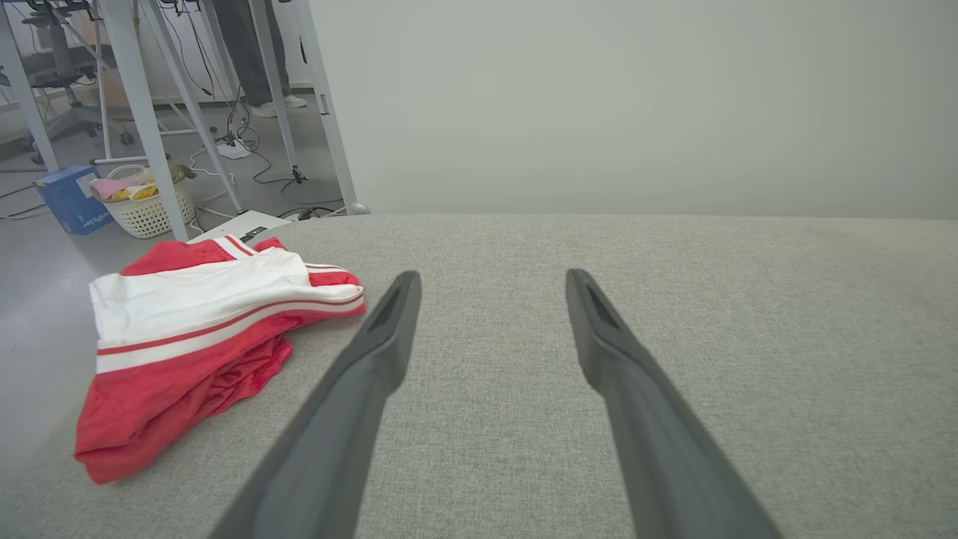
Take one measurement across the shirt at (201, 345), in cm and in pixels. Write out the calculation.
Real span ≈ 11.6 cm
Opposite edges: (143, 258), (238, 401)
Span in pixels = √((238 − 143)² + (401 − 258)²) = 172 px
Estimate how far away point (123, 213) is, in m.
1.002
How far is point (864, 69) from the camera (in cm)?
46.3
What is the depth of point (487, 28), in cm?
50.6
